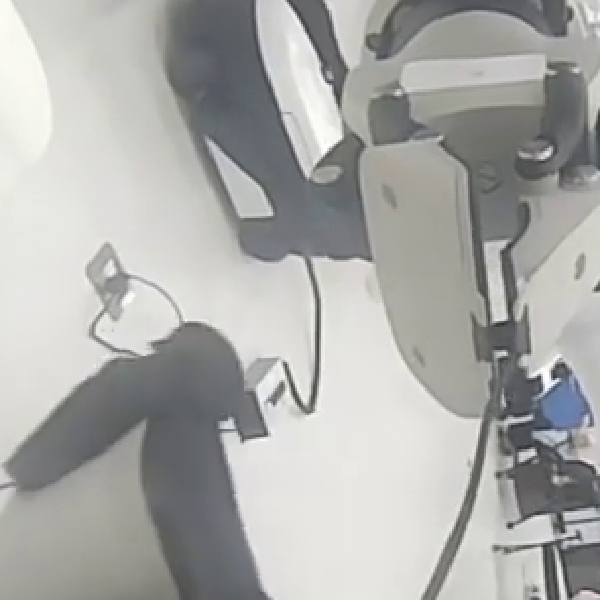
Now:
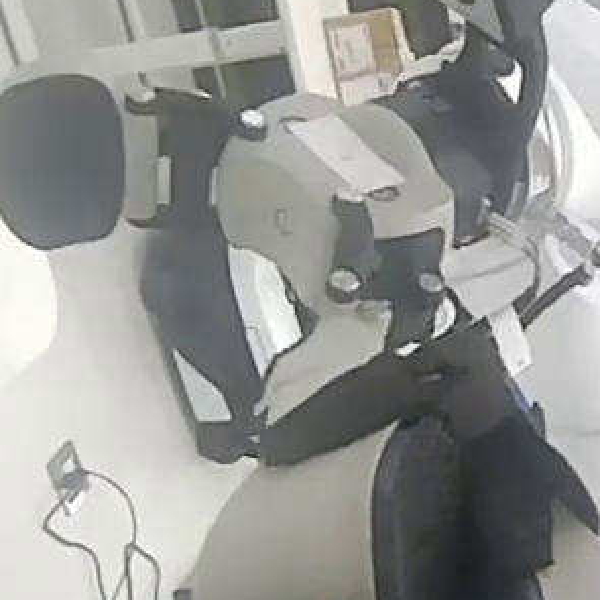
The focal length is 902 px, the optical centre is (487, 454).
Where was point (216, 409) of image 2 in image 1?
[257, 204]
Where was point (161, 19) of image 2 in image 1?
out of view
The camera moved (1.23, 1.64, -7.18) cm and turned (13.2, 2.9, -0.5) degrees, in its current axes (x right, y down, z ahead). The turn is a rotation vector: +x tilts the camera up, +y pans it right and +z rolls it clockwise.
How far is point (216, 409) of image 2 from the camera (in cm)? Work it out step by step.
Match in image 1: (257, 204)
Lens distortion: small
Without the rotation = (257, 204) rotated by (-13.2, -2.9, 0.5) degrees = (218, 414)
Disparity in y = 414 - 409 = 5 px, too small to triangulate
Depth: about 243.8 cm
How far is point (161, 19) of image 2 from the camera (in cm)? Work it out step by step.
Match in image 1: out of view, so can't triangulate
Depth: about 267.8 cm
